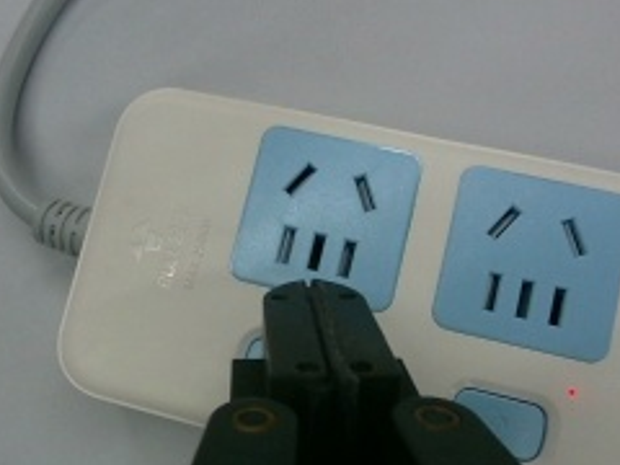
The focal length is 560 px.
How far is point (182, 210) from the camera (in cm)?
12.1
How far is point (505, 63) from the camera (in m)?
0.148
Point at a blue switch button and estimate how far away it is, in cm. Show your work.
Location: (512, 417)
Edges: (483, 390), (541, 445)
Size in pixels = sqrt((541 - 483)^2 + (445 - 390)^2) = 80 px
Physical size: about 1.5 cm
Depth = focal length * physical size / size in pixels = 560 * 1.5 / 80 = 10.5 cm
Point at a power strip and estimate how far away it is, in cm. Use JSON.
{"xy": [587, 295], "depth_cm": 10.9}
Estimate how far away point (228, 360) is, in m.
0.116
